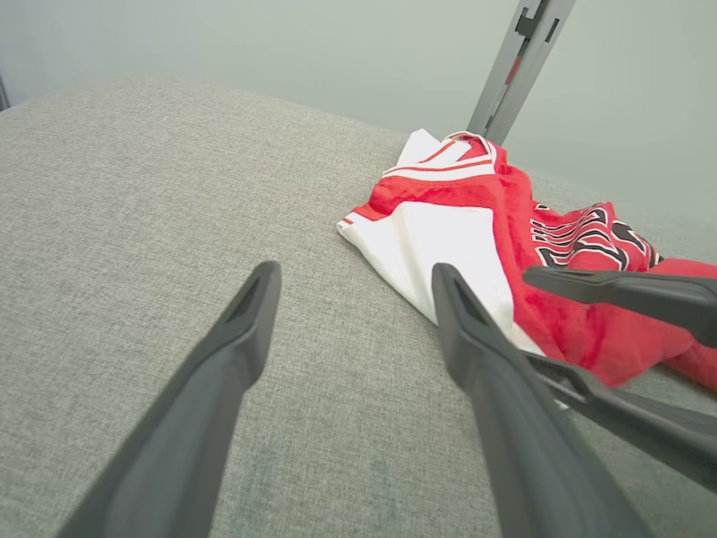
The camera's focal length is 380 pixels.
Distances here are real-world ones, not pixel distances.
Please estimate how far pixel <715, 394> lies from pixel <73, 290>. A rough figure will do. Answer: roughly 37 centimeters
How far away from the viewer does pixel <715, 394> sit? A rough figure will do. Answer: Estimated at 22 centimeters.
What's the distance between pixel <518, 324> and pixel <218, 12>? A rough figure will do. Answer: About 70 centimeters.
pixel <533, 74> or pixel <518, 324> nearer to camera Answer: Pixel <518, 324> is in front.
What's the distance to pixel <73, 290> from the camera position? A rough figure will do. Answer: Depth: 18 centimeters.
How far away does pixel <218, 12> sit from the point where this was shot? A rough figure will do. Answer: I'd say 61 centimeters.
